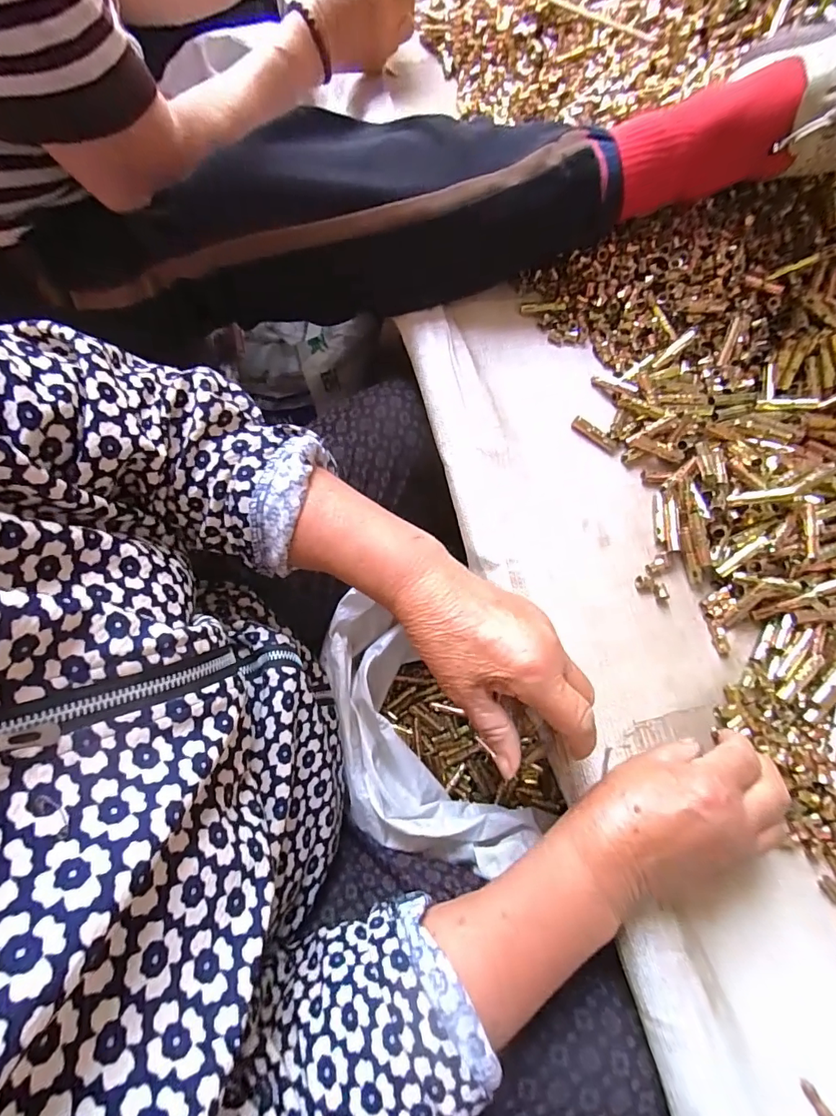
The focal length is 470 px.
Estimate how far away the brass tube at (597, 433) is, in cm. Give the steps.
Edge pixels: (572, 420), (617, 450)
Actual span ≈ 4.5 cm
Apparent span = √((617 − 572)² + (450 − 420)²) = 54 px
Depth = focal length × actual span / apparent span = 470 × 4.5 / 54 = 39.2 cm
